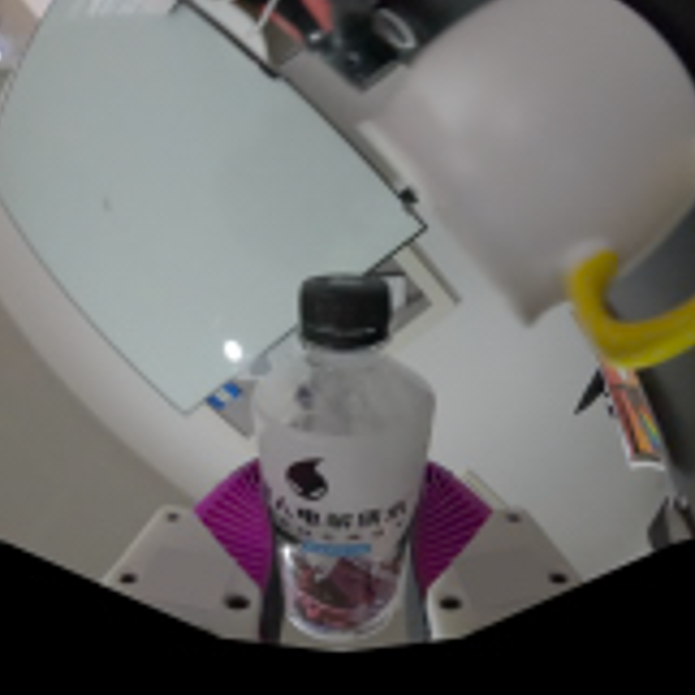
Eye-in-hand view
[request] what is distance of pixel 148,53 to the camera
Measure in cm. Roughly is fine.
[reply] 52 cm
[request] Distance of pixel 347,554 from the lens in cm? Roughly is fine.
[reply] 11 cm
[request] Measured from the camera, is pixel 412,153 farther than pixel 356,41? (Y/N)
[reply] N
